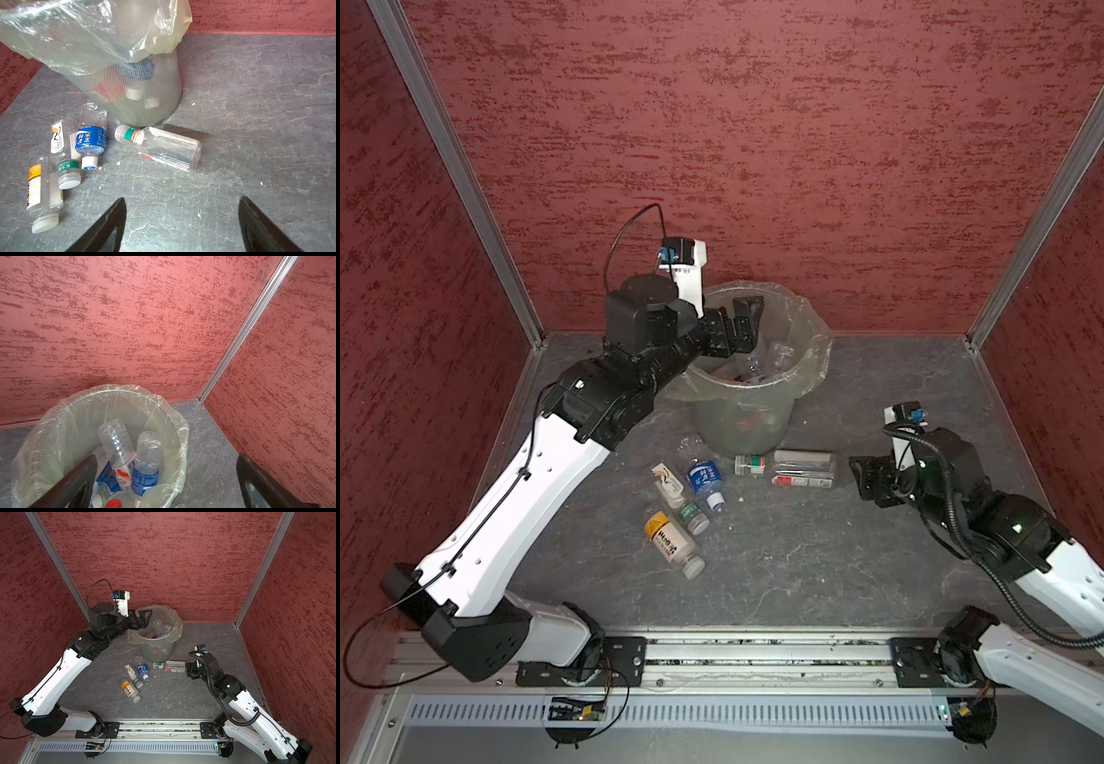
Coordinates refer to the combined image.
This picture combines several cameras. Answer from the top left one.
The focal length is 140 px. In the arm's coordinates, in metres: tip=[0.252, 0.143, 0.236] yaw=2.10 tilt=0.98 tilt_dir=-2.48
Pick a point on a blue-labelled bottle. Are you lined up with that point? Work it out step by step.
Blue-labelled bottle: at (91, 139)
Spot straight below the gripper: (199, 207)
Offset right in the image: about -0.238 m
Offset up in the image: about 0.130 m
Image right, in the arm's axes = (cos(yaw), sin(yaw)) = (cos(2.10), sin(2.10)) = (-0.505, 0.863)
Image up, in the arm's axes = (-sin(yaw), cos(yaw)) = (-0.863, -0.505)
Move = offset right * image right + offset up * image up = -0.238 * (-0.505, 0.863) + 0.130 * (-0.863, -0.505) = (0.008, -0.271) m
Goal = tip + move = (0.252, 0.143) + (0.008, -0.271) = (0.260, -0.128) m
Length of the move = sqrt(0.008^2 + (-0.271)^2) = 0.271 m
Lined up (within 0.02 m)? 0.271 >= 0.02, so no
